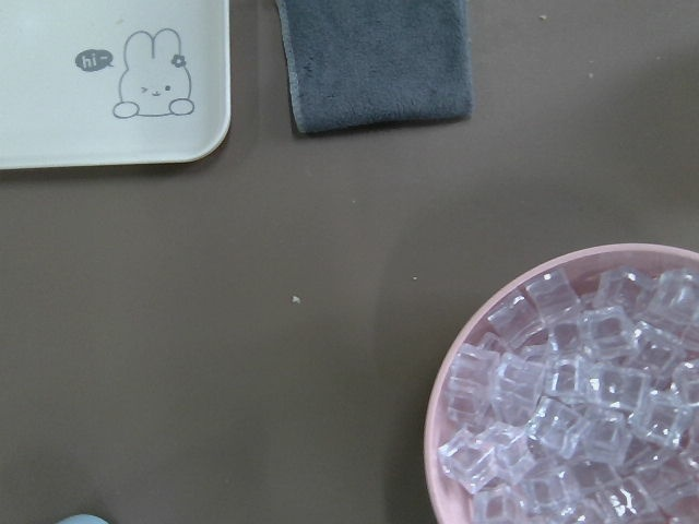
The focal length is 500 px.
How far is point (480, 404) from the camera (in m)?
0.28
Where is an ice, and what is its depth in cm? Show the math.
Location: (552, 294)
Opposite edges: (536, 305), (570, 286)
Span in pixels = sqrt((570 - 536)^2 + (305 - 286)^2) = 39 px
Real span: about 2.1 cm
Depth = focal length * real span / span in pixels = 500 * 2.1 / 39 = 26.9 cm
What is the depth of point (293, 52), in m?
0.35
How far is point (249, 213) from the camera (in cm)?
35.9
